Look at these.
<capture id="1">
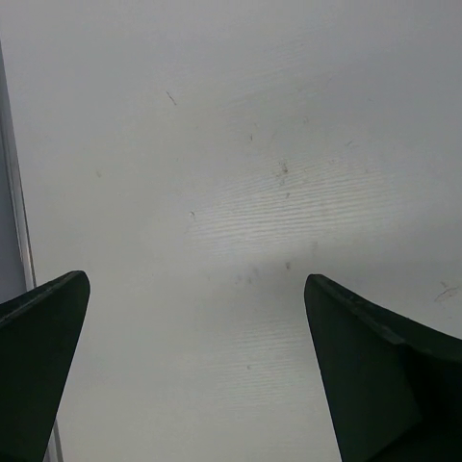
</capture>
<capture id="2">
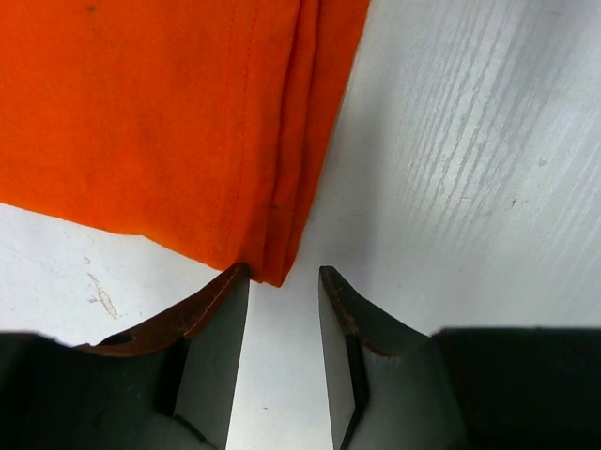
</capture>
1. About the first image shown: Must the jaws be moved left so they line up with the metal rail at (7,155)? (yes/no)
Yes.
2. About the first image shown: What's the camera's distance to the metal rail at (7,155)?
17.5 inches.
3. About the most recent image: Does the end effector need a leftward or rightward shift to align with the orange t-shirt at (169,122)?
Left.
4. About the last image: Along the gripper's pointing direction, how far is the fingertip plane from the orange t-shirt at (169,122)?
1.3 inches.
